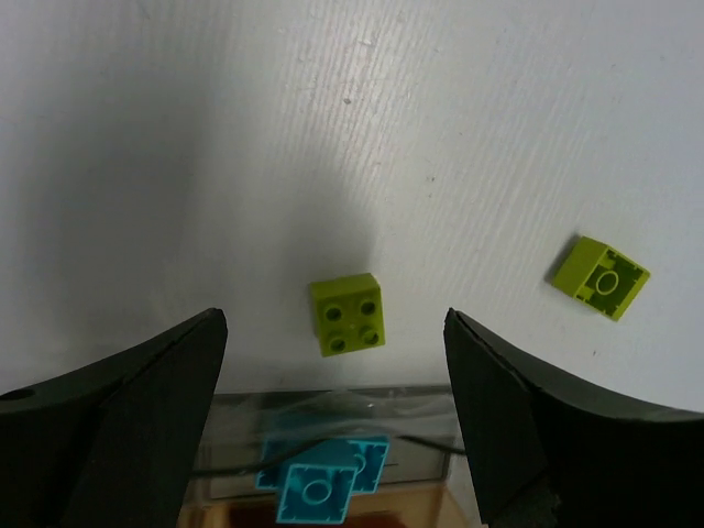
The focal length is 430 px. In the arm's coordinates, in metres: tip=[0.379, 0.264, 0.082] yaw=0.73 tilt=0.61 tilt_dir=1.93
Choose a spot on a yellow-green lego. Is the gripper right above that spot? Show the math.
Yellow-green lego: at (600, 277)
Spot straight below the gripper: (307, 264)
Error right in the picture ≈ 0.147 m
Error up in the picture ≈ -0.010 m
Picture right, in the arm's axes = (cos(yaw), sin(yaw)) = (cos(0.73), sin(0.73)) = (0.745, 0.667)
Picture up, in the arm's axes = (-sin(yaw), cos(yaw)) = (-0.667, 0.745)
Move = error right × picture right + error up × picture up = 0.147 × (0.745, 0.667) + (-0.010) × (-0.667, 0.745) = (0.116, 0.091) m
Goal = tip + move = (0.379, 0.264) + (0.116, 0.091) = (0.495, 0.355) m
Length of the move = √(0.116² + 0.091²) = 0.147 m
Lined up (within 0.02 m)? 0.147 ≥ 0.02, so no
